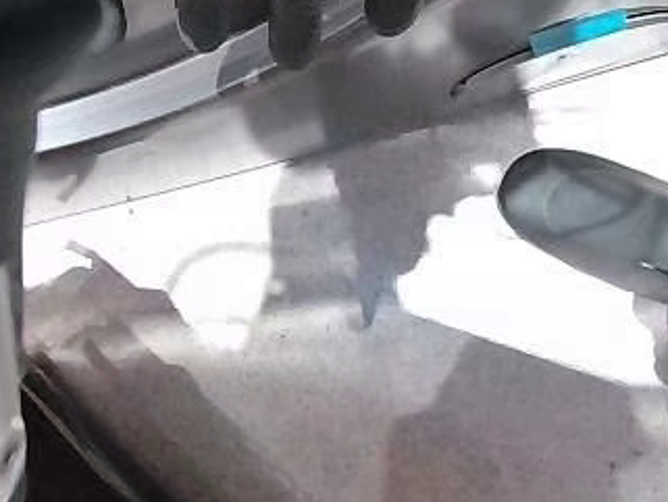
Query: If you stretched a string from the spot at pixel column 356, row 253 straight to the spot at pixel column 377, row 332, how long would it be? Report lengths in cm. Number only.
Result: 6.2
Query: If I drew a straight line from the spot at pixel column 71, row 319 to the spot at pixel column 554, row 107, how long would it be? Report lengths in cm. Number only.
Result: 42.5
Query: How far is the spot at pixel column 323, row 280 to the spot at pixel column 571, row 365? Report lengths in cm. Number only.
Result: 18.0
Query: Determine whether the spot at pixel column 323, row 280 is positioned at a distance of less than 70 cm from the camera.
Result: yes
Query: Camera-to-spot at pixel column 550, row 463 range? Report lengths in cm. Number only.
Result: 50.6
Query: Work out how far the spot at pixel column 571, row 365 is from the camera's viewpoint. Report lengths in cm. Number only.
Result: 50.4
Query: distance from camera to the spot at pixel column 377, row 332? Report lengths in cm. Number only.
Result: 52.4
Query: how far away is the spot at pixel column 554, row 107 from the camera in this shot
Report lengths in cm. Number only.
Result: 50.2
